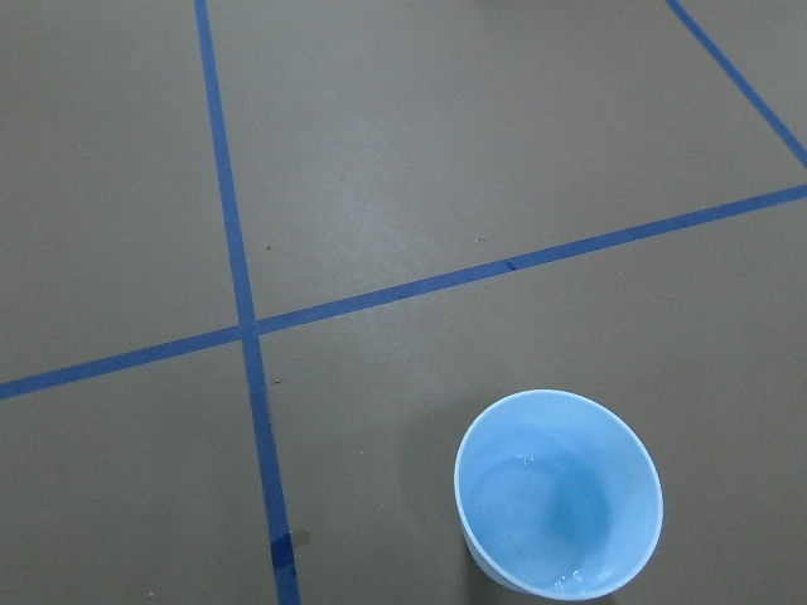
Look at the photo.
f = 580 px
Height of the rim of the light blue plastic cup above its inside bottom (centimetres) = 7.4
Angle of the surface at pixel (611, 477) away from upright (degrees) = 10
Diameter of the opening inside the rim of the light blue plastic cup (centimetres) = 7.2
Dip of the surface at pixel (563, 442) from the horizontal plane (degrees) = 79
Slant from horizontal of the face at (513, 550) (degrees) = 1
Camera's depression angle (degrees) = 59
